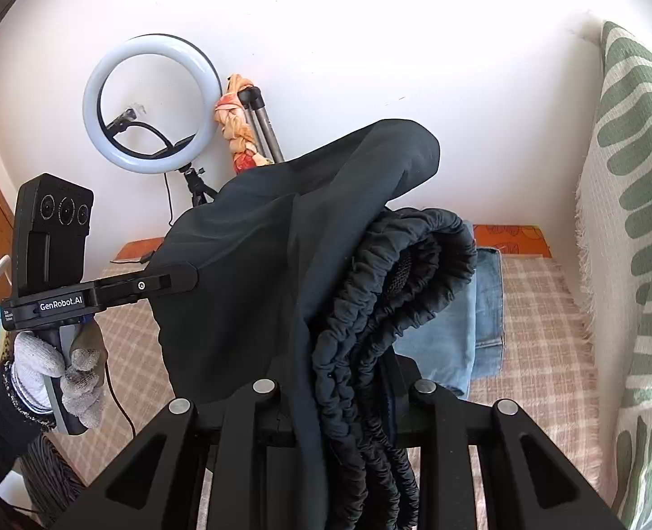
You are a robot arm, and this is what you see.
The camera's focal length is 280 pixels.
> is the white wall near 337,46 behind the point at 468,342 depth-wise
yes
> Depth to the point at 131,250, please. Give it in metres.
0.743 m
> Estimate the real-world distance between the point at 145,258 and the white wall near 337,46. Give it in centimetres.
66.7 cm
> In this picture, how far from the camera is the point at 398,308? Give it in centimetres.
10.0 cm
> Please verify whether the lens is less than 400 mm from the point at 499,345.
yes
